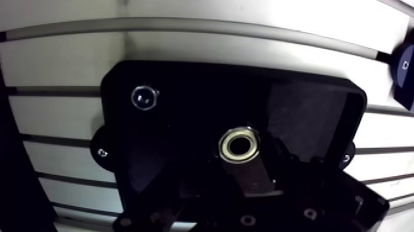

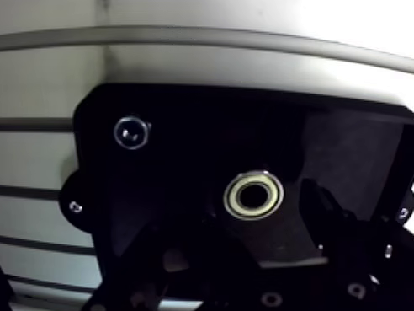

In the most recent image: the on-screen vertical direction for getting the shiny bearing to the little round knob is up
